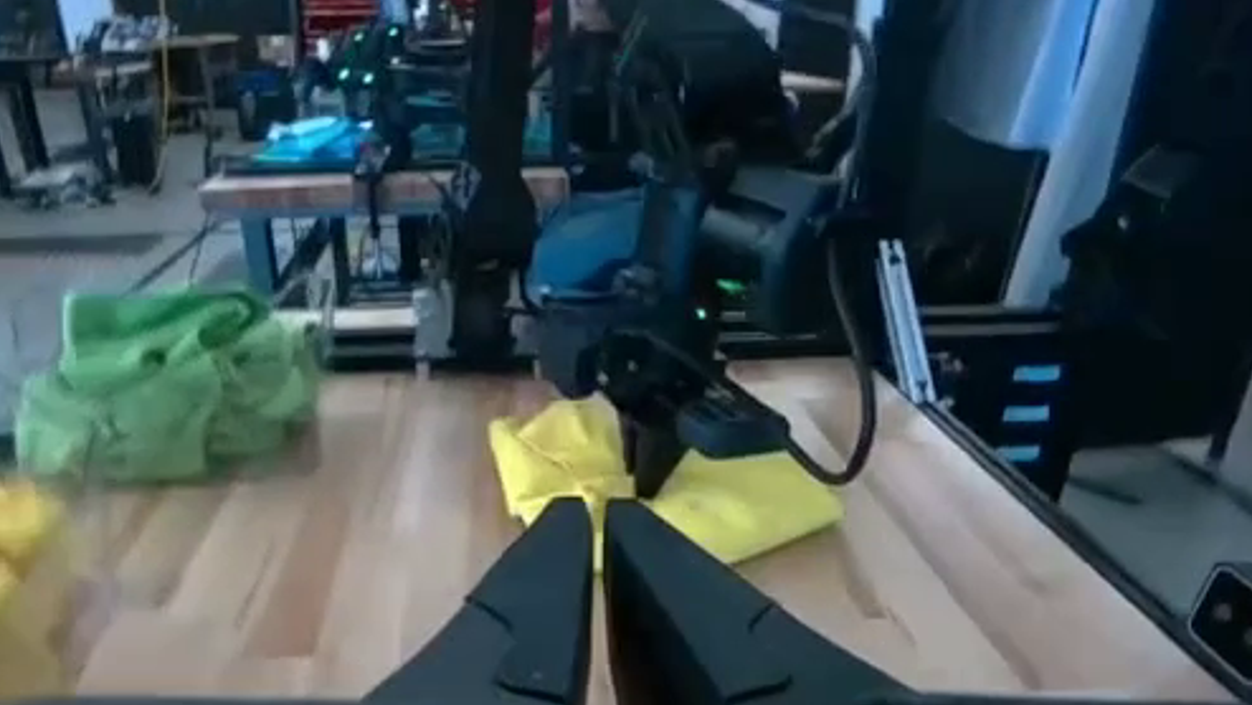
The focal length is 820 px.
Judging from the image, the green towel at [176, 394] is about 8 inches long.
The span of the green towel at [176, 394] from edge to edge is 5 inches.
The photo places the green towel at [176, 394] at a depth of 23 inches.
